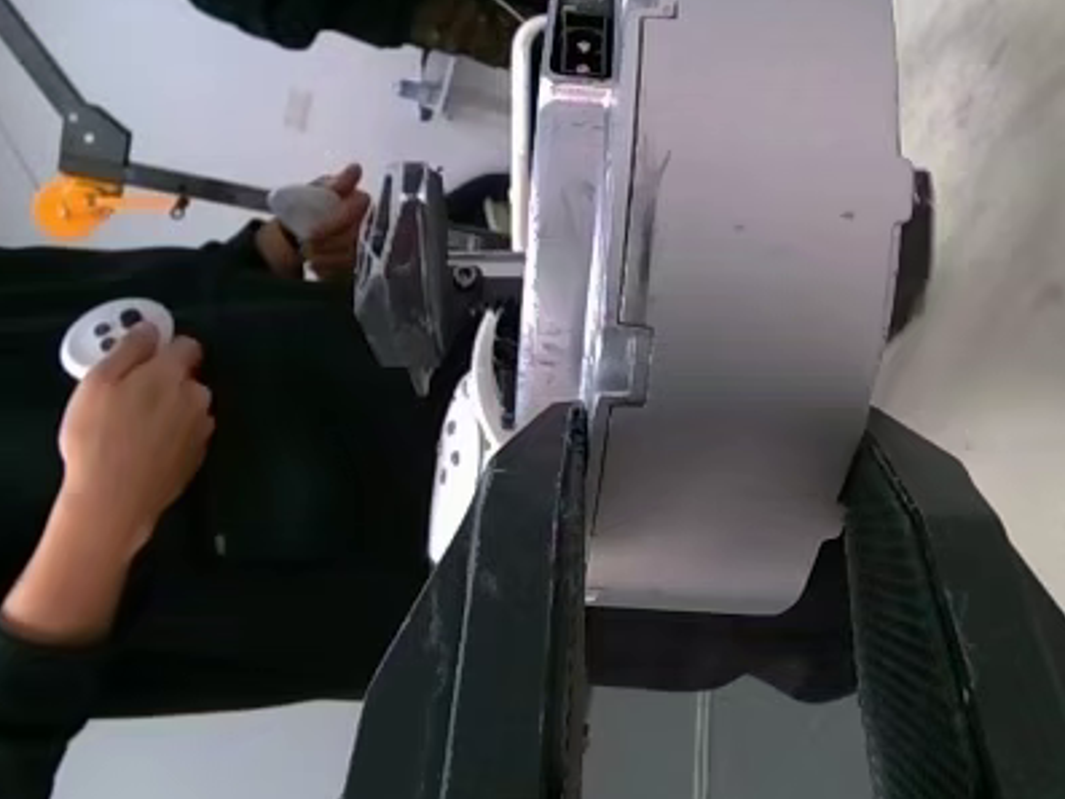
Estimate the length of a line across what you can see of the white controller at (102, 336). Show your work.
True span ≈ 7.4 cm
Endpoints: (59, 356), (165, 308)
Span in the image = √((165 − 59)² + (356 − 308)²) = 116 px
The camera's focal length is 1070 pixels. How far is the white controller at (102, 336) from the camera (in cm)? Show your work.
Distance from the camera = focal length × true span / span in the image = 1070 × 7.4 / 116 = 68.3 cm
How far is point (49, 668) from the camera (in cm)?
62.4
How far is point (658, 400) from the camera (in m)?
0.09
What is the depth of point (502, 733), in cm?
6.3
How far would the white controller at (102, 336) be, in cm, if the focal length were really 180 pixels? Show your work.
Distance from the camera = focal length × true span / span in the image = 180 × 7.4 / 116 = 11.5 cm
